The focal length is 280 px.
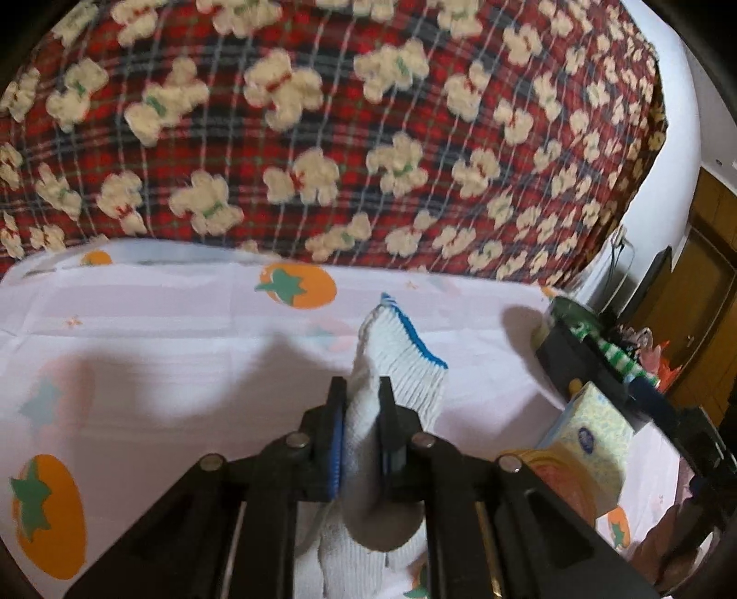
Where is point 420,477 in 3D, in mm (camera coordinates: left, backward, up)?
(-17, -70, -46)

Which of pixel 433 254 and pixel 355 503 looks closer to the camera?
pixel 355 503

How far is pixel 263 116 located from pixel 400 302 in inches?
10.05

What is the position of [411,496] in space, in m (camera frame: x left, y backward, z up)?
(-0.014, -0.067, -0.051)

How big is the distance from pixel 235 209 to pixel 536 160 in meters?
0.407

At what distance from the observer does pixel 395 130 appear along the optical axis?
238 millimetres

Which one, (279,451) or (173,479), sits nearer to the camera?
(279,451)

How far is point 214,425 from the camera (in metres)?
0.156

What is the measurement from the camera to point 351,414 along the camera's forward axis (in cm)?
9.9

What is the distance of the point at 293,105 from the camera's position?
18.9cm

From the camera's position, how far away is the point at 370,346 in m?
0.143

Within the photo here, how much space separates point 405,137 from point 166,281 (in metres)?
0.287

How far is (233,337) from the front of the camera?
8.67 inches

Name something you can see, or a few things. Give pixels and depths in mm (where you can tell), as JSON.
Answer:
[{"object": "yellowish tissue box", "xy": [594, 443]}, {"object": "tablecloth", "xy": [184, 350], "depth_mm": 191}, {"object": "red plaid blanket", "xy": [323, 129], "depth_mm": 216}, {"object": "white knit glove", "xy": [396, 364]}]

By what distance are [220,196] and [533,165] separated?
416mm

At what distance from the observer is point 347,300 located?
31.2 centimetres

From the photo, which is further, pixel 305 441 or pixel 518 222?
pixel 518 222

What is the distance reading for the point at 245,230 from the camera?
10.65 inches
